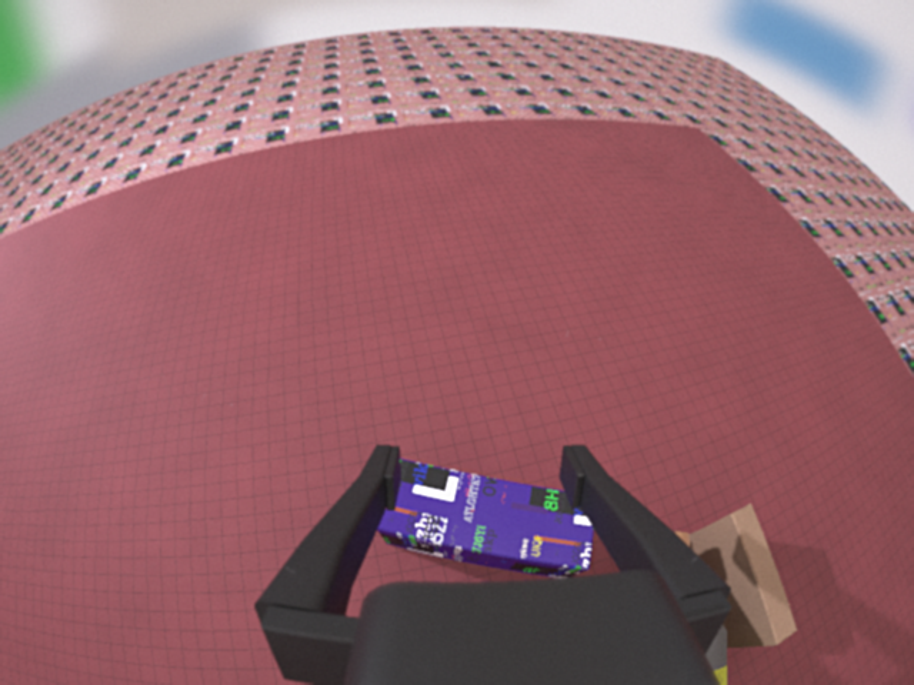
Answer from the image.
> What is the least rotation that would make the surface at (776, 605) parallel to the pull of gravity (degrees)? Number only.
89
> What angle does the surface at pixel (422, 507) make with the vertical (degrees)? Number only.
90
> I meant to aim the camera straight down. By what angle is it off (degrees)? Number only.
36
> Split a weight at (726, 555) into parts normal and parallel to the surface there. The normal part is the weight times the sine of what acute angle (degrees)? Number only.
0
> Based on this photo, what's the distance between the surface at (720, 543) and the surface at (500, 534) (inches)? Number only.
4
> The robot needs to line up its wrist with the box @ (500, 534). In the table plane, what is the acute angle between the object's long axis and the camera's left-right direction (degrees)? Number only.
12
